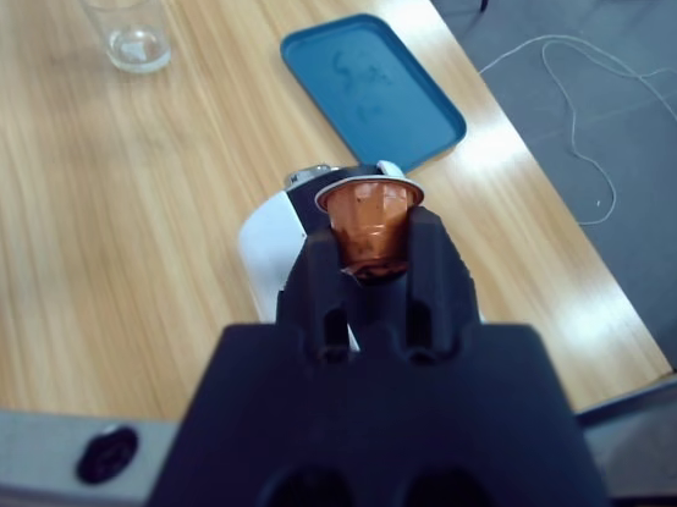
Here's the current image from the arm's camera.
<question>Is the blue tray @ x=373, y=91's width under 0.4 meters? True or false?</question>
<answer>true</answer>
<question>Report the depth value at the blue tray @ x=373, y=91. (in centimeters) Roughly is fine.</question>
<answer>approximately 49 centimeters</answer>
